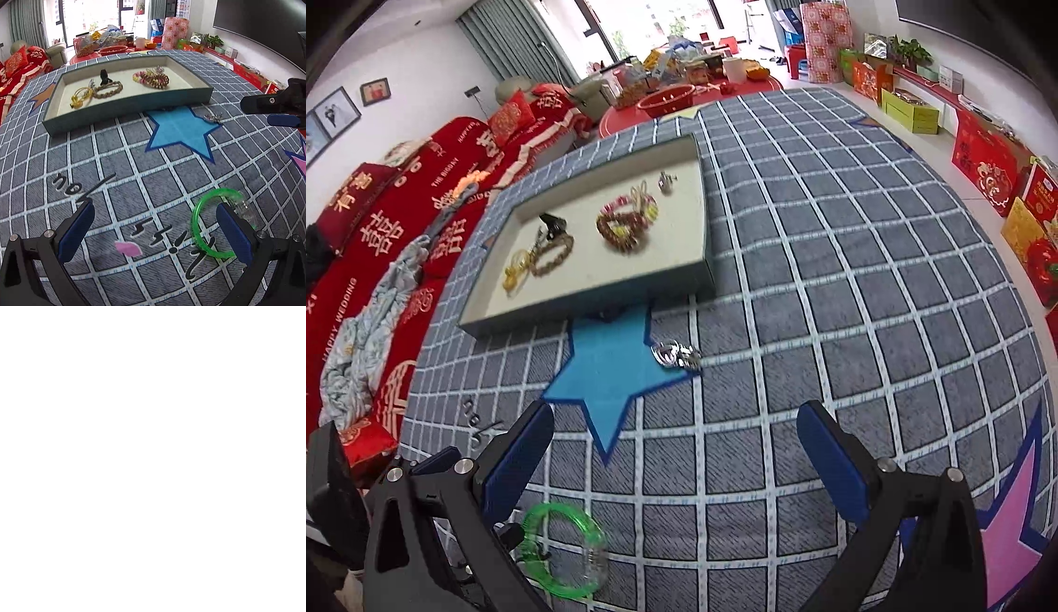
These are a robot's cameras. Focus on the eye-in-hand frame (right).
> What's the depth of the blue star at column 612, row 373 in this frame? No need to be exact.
8 in
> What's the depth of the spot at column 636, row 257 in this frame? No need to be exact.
10 in
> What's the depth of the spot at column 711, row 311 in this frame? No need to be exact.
8 in
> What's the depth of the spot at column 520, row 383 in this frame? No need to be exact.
9 in
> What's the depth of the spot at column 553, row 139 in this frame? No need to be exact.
59 in
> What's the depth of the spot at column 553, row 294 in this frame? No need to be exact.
11 in
